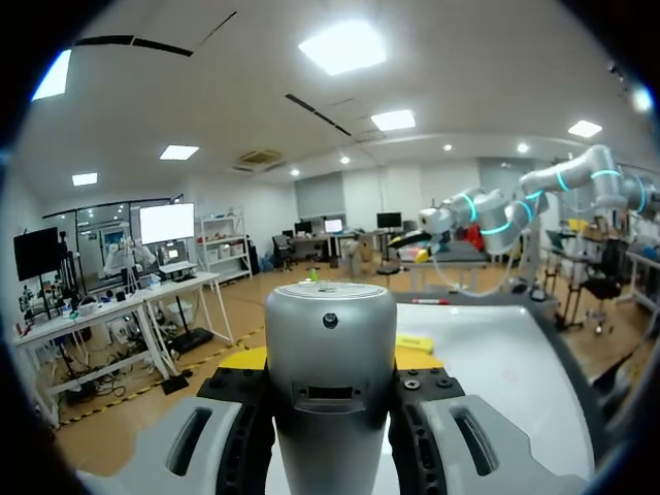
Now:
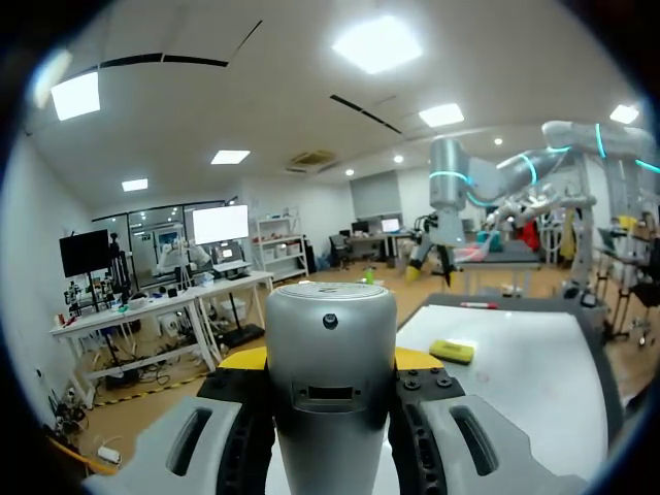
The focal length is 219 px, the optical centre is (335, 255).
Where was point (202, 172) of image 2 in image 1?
[150, 168]
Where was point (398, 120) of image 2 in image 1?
[350, 122]
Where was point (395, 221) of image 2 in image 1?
[338, 221]
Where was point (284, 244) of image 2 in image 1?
[227, 245]
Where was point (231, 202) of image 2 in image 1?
[176, 200]
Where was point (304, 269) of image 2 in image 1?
[248, 270]
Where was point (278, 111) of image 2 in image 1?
[233, 107]
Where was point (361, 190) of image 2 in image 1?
[306, 190]
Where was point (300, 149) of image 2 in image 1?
[249, 147]
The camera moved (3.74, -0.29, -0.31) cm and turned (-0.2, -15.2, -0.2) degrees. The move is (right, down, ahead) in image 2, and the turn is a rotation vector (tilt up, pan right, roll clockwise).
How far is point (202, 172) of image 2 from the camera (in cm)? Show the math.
In image 1: (150, 168)
Lens distortion: too large to triangulate
Depth by eye: about 360.8 cm
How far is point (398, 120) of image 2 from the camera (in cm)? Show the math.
In image 1: (350, 122)
Lens distortion: too large to triangulate
Depth by eye: about 275.7 cm
